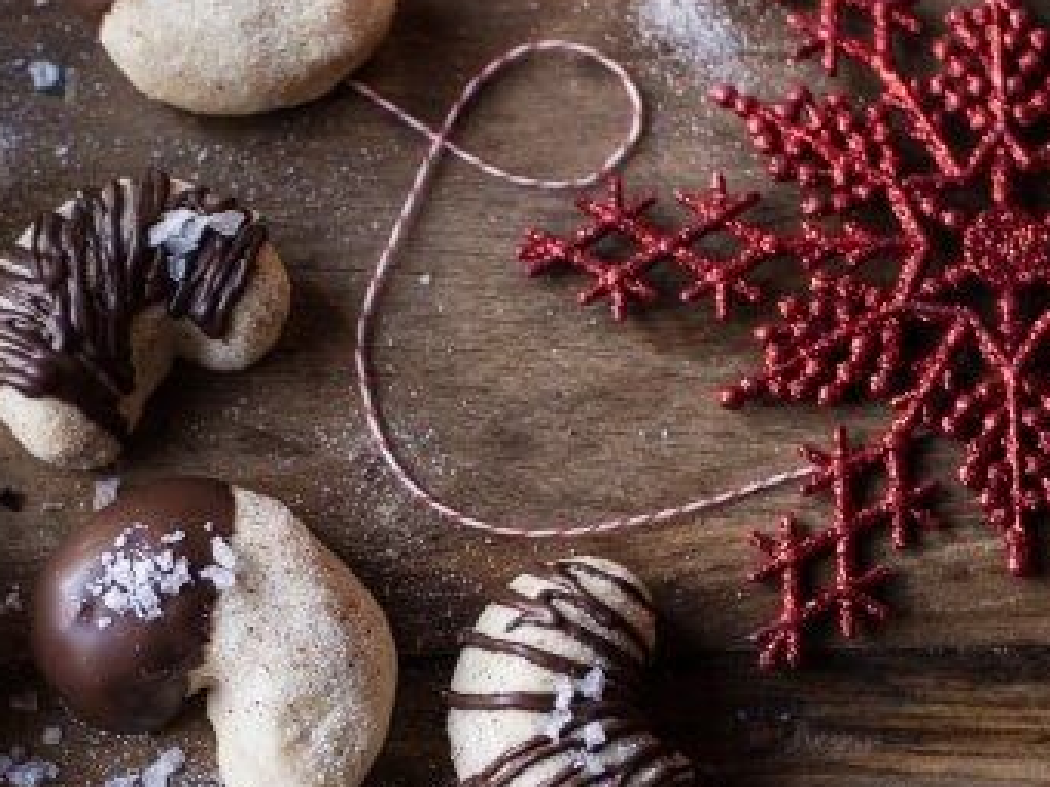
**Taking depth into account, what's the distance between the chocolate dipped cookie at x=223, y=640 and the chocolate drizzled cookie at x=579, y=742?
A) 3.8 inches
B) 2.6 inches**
B)

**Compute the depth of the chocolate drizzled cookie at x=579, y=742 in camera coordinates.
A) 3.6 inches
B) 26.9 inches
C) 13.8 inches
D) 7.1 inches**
B)

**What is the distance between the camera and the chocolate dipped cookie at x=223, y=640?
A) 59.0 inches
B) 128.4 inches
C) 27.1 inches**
C)

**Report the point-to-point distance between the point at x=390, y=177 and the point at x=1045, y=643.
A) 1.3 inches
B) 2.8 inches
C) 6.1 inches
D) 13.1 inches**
C)

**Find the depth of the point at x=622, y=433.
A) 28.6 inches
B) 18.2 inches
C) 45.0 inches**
A)

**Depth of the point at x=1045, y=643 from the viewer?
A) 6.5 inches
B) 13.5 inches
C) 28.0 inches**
C)

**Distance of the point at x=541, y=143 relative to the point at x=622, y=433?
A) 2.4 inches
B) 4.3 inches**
A)

